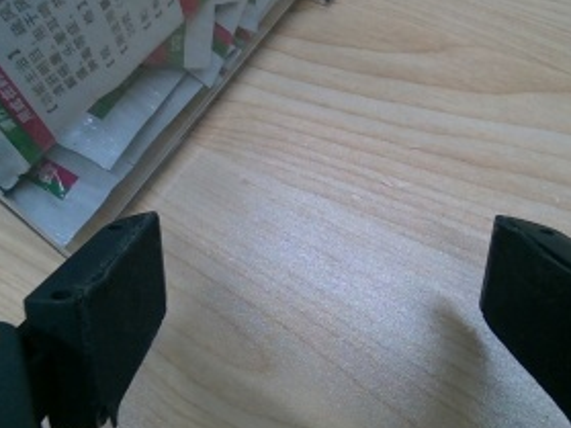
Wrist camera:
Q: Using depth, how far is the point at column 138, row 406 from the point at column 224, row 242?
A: 44 millimetres
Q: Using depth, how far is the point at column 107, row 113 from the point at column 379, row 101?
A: 83 millimetres
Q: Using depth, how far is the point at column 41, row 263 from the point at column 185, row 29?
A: 72 millimetres
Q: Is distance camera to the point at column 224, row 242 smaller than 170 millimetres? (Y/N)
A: Y
